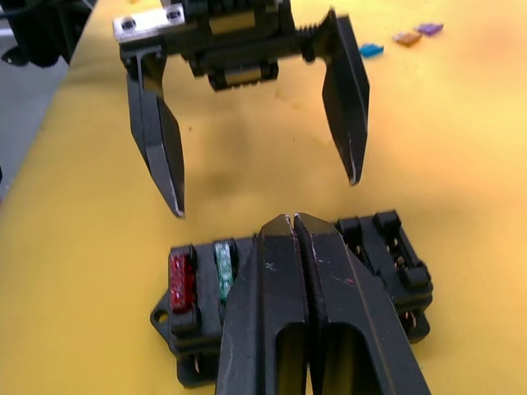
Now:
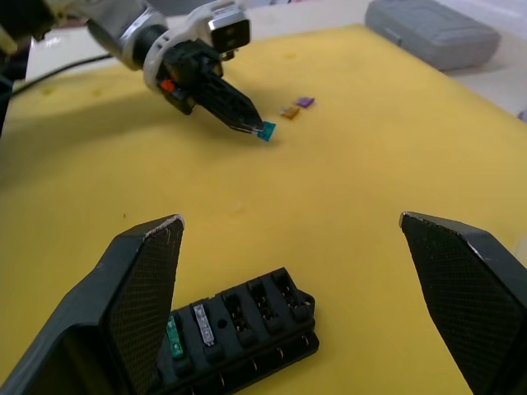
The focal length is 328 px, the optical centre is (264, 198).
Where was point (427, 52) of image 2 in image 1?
out of view
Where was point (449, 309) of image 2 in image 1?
on the gripper
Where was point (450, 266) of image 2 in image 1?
on the gripper
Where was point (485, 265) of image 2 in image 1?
on the gripper
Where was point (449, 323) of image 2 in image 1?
on the gripper
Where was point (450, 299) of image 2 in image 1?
on the gripper
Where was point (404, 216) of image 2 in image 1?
on the gripper
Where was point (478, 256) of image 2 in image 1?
on the gripper
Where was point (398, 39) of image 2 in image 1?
out of view
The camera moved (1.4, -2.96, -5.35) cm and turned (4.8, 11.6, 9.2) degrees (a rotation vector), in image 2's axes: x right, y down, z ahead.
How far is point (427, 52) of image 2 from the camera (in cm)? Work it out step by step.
Match in image 1: out of view, so can't triangulate
Depth ≈ 46.8 cm
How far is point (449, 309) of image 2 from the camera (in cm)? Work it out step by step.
Match in image 1: it moves with the camera, so can't triangulate
Depth ≈ 8.0 cm
